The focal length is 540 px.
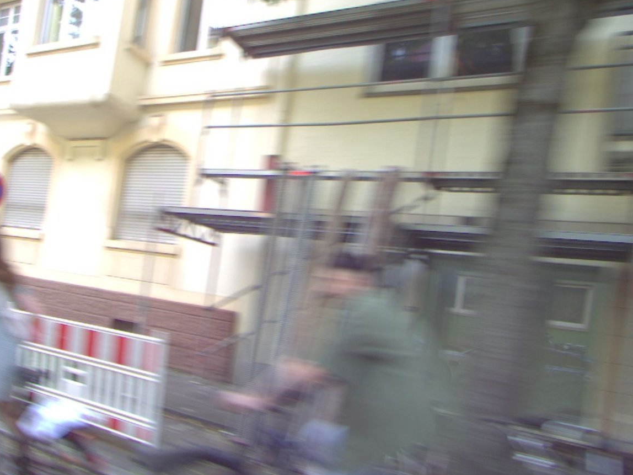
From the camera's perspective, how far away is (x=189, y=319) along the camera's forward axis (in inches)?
338

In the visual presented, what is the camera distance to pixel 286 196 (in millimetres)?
6167

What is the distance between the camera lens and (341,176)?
679cm

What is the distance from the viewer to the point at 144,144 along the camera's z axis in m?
9.73

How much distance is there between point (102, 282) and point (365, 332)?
8.29m

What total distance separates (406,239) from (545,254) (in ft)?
5.88

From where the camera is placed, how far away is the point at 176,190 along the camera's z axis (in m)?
9.41

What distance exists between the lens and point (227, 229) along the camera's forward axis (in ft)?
25.4

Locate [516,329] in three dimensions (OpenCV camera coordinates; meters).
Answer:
(1.45, 0.66, 4.21)

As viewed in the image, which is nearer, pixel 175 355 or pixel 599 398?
pixel 599 398

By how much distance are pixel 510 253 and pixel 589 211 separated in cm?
309

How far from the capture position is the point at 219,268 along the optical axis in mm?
8612

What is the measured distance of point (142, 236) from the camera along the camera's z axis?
31.5 ft

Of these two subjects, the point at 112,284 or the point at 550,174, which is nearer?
the point at 550,174

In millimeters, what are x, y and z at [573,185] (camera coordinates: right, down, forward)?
(2619, -501, 6170)

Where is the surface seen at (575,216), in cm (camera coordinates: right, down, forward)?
(295, -21, 686)

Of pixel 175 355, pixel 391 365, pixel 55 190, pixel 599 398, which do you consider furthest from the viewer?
pixel 55 190

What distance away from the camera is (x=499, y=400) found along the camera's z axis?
420 cm

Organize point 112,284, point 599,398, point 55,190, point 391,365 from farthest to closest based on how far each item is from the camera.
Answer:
point 55,190 > point 112,284 > point 599,398 > point 391,365

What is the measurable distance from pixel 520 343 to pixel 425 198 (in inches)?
140

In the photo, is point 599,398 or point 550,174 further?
point 599,398

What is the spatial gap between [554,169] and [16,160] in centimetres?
1094

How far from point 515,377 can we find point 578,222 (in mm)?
3202
